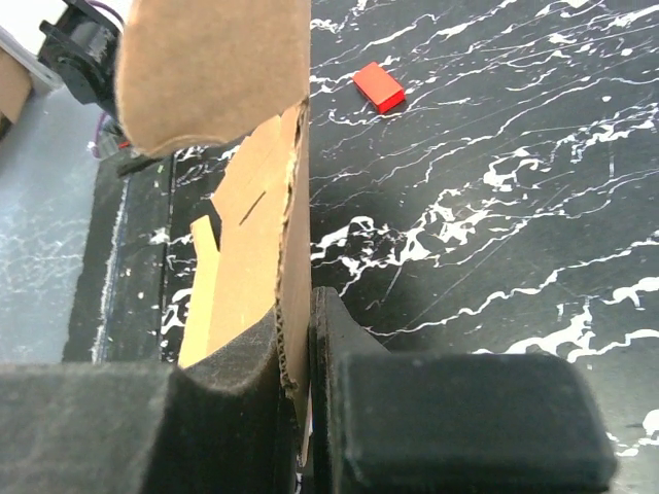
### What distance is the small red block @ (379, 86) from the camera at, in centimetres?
I'd say 38.8 centimetres.

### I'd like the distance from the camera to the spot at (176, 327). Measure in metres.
The spot at (176, 327) sits about 0.367 metres away.

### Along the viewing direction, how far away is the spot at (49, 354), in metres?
Roughly 0.419 metres.

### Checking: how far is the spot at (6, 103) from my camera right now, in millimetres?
Approximately 703 millimetres.

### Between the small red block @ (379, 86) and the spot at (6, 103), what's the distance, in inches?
They're about 27.5 inches apart.

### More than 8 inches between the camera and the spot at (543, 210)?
Yes

